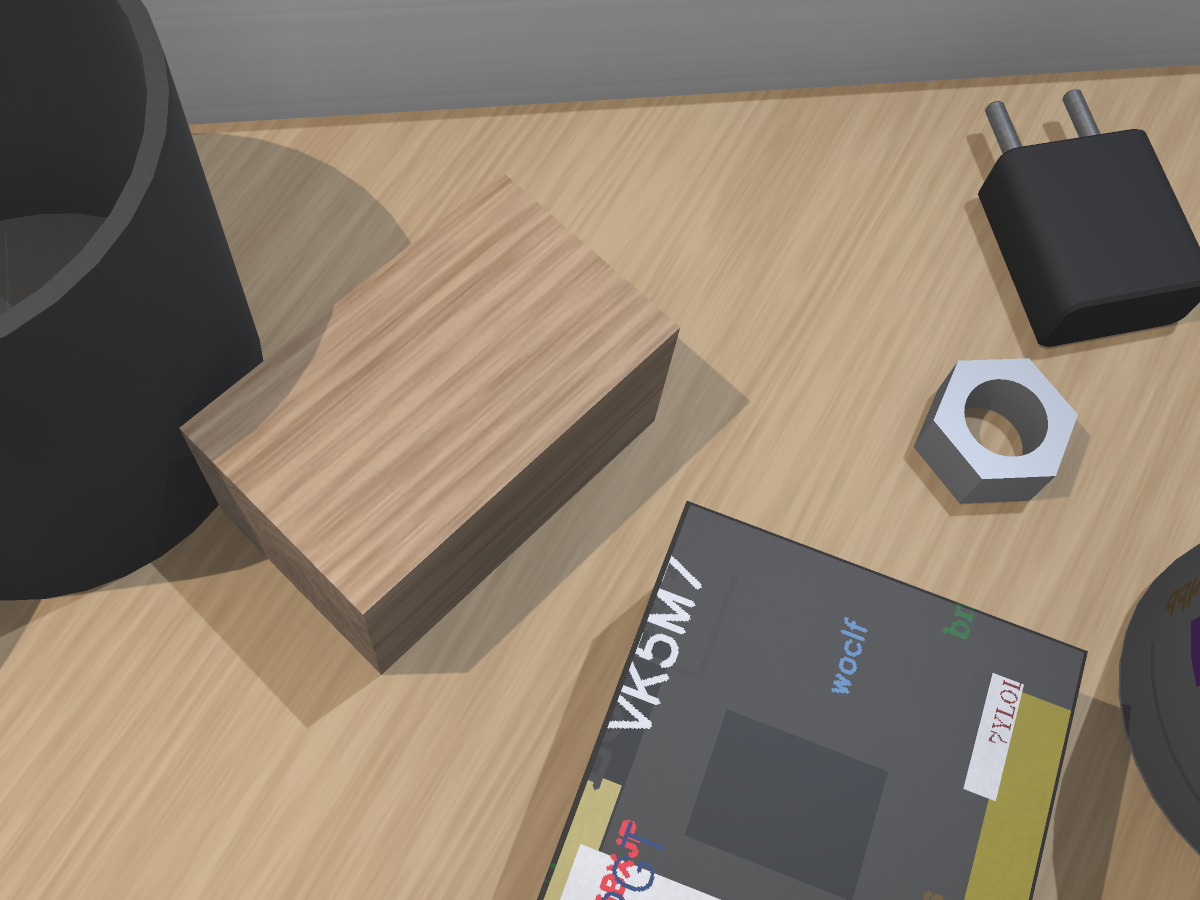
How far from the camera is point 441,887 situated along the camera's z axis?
232 mm

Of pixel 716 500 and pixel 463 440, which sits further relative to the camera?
pixel 716 500

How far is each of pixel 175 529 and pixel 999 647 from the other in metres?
0.148

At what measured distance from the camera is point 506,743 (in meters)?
0.243

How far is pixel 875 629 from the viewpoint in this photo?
0.679 feet

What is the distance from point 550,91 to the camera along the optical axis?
29.6 centimetres

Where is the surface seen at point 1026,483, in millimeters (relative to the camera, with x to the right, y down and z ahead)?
(84, 7, 260)

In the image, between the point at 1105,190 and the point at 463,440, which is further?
the point at 1105,190

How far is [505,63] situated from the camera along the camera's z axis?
28.6 cm

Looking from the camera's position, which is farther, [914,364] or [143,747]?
[914,364]

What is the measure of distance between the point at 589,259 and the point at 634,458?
0.154ft

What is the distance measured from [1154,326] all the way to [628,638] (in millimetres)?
135

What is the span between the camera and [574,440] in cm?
23.3

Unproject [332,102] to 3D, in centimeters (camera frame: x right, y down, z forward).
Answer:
(-5.8, -7.6, 29.0)

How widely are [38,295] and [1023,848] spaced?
0.520ft

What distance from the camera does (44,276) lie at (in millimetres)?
269

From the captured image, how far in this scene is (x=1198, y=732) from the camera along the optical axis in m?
0.224
